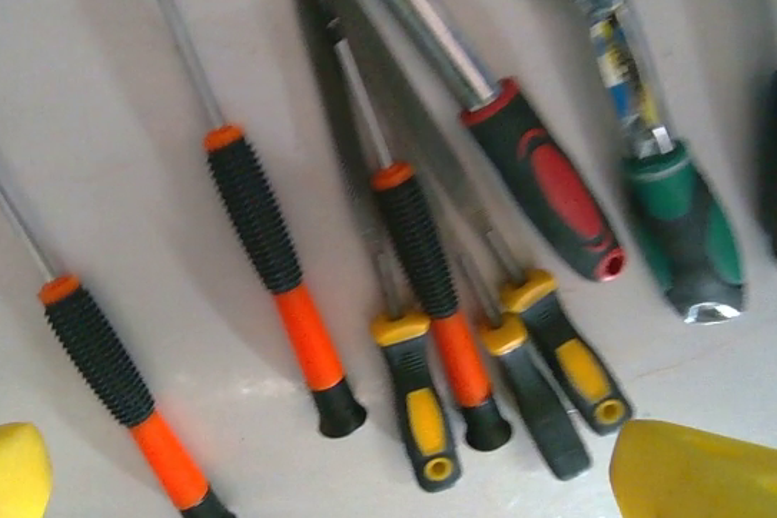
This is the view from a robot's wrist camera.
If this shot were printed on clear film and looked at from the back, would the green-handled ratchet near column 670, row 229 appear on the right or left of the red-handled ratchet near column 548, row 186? left
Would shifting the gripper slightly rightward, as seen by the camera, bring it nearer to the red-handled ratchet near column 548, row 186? yes
